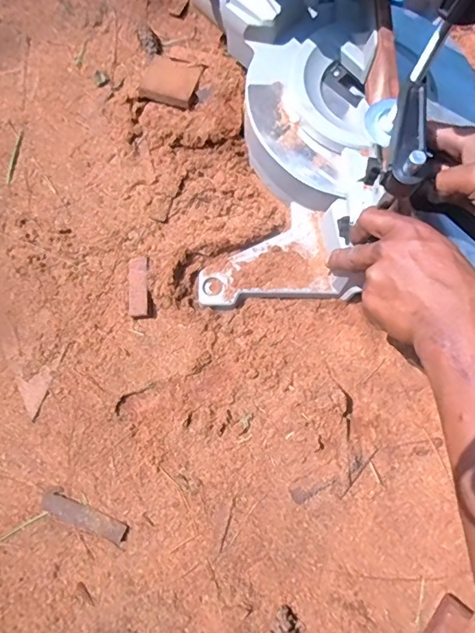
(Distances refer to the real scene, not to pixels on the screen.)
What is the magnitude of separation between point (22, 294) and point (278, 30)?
1.313 feet

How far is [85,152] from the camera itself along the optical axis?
1.822ft

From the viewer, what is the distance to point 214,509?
0.459 metres

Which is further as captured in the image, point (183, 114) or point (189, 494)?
point (183, 114)

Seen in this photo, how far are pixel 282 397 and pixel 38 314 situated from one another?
275 millimetres

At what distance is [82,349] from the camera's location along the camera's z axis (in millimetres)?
489

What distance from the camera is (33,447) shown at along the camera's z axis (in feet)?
1.545

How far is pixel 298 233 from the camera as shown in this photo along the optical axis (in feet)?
1.701

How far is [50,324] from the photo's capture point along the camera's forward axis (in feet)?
1.621

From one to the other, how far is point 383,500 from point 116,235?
15.86 inches

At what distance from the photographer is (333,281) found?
0.497 metres

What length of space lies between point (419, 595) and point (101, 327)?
0.417 metres

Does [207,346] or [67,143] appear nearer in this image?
[207,346]

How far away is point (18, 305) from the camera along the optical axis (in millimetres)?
499

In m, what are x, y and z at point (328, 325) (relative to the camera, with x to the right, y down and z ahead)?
(0.100, 0.010, 0.512)

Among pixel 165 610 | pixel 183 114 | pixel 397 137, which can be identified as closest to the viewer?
pixel 397 137

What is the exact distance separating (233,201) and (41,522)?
1.283 ft

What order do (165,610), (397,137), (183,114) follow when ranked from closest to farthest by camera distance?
(397,137) < (165,610) < (183,114)

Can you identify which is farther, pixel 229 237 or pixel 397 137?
pixel 229 237

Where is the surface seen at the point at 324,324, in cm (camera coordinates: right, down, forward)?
(9.6, 0.9, 51.2)

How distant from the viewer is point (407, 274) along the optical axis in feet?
1.161

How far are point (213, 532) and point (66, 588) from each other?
0.488 feet

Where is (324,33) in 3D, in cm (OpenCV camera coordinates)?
(9.7, -31.5, 51.5)
